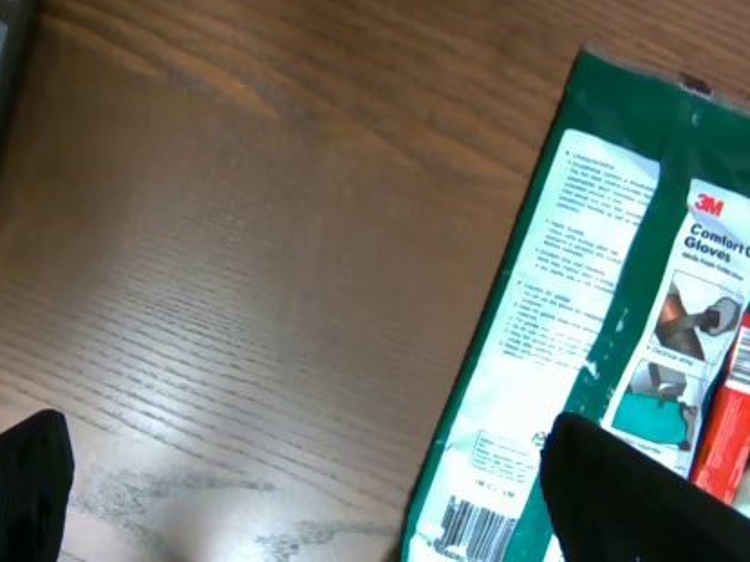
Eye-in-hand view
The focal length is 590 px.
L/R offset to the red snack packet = 229 millimetres right
